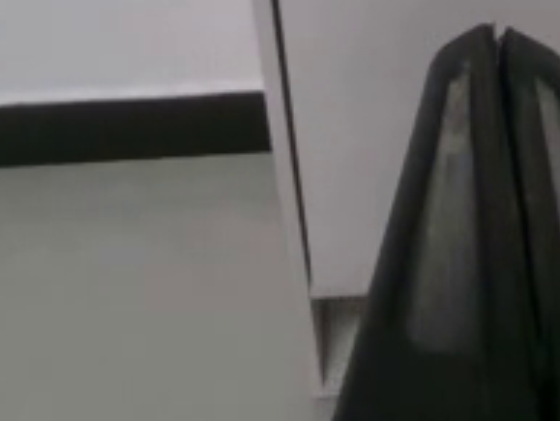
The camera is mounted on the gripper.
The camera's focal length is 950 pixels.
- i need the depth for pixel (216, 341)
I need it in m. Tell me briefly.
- Depth: 0.817 meters.
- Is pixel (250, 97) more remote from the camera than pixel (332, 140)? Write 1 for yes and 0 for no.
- 1
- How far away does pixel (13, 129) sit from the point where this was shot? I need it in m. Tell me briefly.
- About 0.911 meters.
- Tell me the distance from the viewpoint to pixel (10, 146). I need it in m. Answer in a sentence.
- Its depth is about 0.926 meters.
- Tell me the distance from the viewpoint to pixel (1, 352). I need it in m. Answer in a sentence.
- Pixel (1, 352) sits about 0.836 meters away.
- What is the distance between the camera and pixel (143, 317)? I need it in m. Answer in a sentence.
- The camera is 0.839 meters from pixel (143, 317).
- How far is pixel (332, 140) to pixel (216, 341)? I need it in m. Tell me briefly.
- About 0.345 meters, straight-line.
